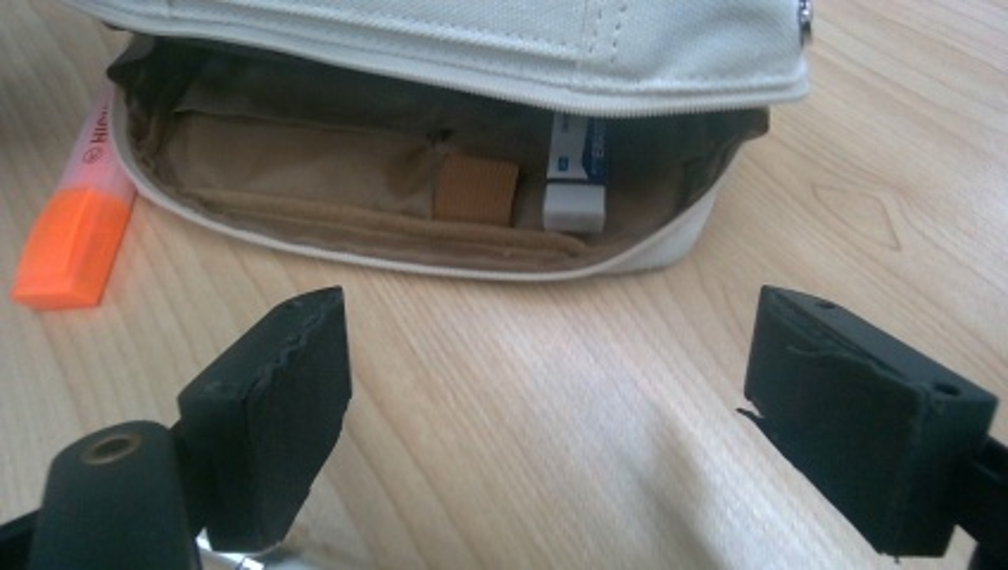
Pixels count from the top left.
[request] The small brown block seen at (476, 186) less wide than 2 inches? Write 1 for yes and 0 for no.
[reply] 1
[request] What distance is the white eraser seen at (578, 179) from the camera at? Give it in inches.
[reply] 6.2 inches
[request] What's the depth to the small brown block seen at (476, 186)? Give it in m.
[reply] 0.166 meters
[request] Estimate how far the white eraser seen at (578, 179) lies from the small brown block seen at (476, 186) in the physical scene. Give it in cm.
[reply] 3.3 centimeters
